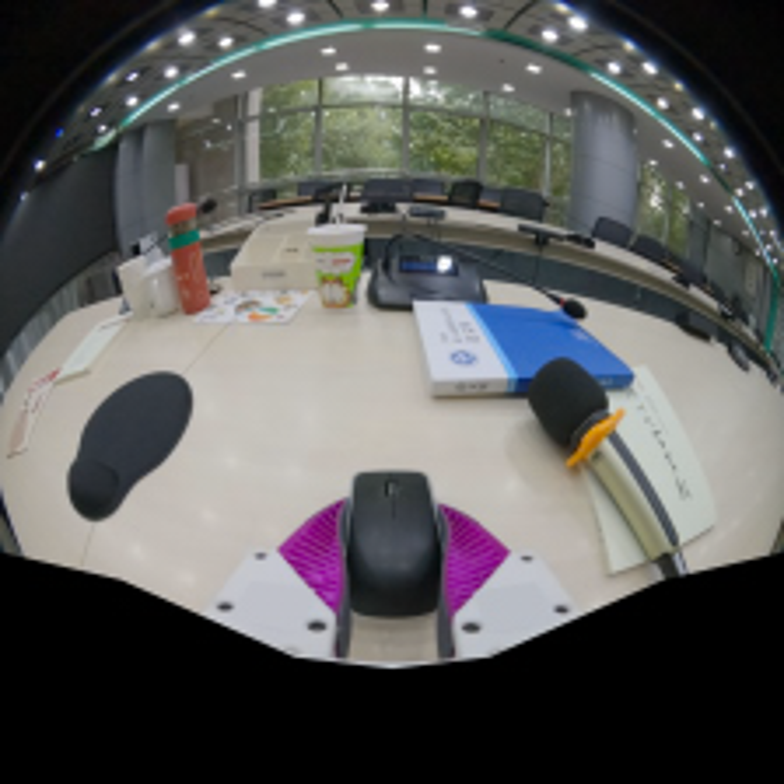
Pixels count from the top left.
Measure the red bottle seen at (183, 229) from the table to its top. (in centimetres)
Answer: 20.8 centimetres
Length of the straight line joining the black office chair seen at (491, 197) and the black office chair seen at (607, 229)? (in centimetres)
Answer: 203.6 centimetres
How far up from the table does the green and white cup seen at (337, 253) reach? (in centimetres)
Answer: 13.4 centimetres
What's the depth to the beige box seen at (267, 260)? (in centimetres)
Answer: 55.7 centimetres
